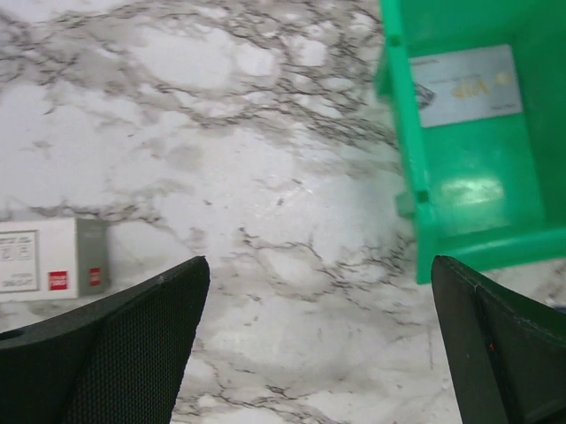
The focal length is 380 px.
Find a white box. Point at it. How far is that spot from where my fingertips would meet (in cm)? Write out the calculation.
Where the fingertips would meet: at (319, 264), depth: about 14.9 cm
White box: at (29, 260), depth: about 25.4 cm
Ahead = object depth - fingertip depth = 25.4 - 14.9 = 10.5 cm
Right of the fingertips: about -20.0 cm
Down from the fingertips: about 1.1 cm
Straight-line distance = sqrt(ahead^2 + right^2 + down^2) = sqrt(10.5^2 + (-20.0)^2 + 1.1^2) = 22.6 cm
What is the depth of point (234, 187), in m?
0.291
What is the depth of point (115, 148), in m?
0.292
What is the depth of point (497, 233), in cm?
26.2
